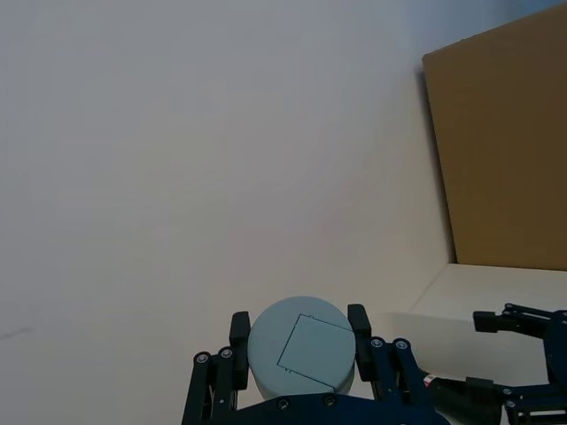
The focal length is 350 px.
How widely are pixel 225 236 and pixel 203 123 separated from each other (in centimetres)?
14.2

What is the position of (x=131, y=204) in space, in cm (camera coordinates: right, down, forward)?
(-16.0, -0.4, 36.3)

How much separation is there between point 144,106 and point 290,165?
0.724ft

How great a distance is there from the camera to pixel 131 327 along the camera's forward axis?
359 mm

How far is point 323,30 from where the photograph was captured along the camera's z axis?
57.2 cm

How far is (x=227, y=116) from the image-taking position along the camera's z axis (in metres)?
0.45

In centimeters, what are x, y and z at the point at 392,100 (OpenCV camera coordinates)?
(22.5, -22.3, 72.6)

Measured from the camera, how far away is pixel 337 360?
0.17 metres

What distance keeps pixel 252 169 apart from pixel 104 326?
0.25m

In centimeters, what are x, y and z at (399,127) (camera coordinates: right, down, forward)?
(24.3, -17.2, 74.3)

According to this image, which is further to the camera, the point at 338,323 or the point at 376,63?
the point at 376,63

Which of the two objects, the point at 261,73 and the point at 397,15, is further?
the point at 397,15

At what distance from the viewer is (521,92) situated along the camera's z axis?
68.2 centimetres

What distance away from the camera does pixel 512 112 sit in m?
0.70

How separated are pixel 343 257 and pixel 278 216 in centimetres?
16.6

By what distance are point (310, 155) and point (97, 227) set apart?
1.066 feet

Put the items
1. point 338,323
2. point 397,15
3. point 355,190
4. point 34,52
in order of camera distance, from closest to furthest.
point 338,323, point 34,52, point 355,190, point 397,15

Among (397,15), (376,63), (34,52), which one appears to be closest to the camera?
(34,52)

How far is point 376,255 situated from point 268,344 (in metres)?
0.54

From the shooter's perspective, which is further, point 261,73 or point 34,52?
point 261,73

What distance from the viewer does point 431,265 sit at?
842 millimetres

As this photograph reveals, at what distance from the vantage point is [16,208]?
0.30 m

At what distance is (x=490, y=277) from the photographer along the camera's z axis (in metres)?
0.80
